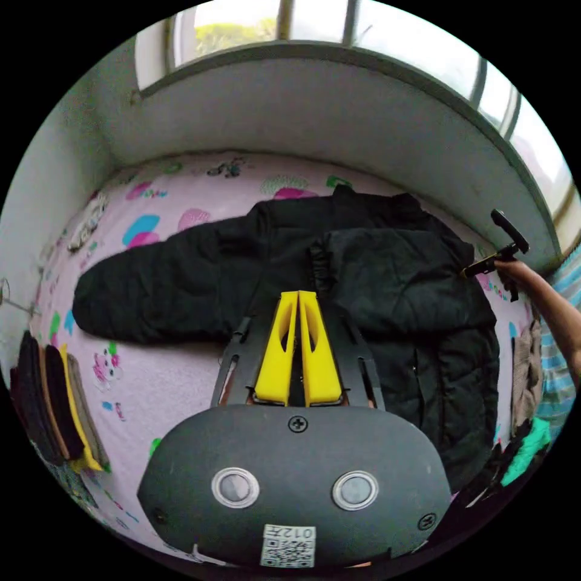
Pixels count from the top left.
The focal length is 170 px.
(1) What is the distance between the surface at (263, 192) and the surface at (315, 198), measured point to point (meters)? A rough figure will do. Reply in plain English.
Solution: The real-world distance between the surface at (263, 192) and the surface at (315, 198) is approximately 0.13 meters.
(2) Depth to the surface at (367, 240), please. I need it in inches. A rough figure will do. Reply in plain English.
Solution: From where the picture was taken, the surface at (367, 240) is about 8 inches away.
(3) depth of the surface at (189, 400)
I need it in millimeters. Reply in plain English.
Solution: The surface at (189, 400) appears at a camera distance of 175 millimeters.
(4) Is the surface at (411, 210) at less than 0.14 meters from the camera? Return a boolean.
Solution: False
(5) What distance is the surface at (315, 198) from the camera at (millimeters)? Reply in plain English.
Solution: The surface at (315, 198) has a depth from the camera of 278 millimeters.
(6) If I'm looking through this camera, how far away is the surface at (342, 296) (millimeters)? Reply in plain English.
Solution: From the lens, the surface at (342, 296) is about 191 millimeters away.
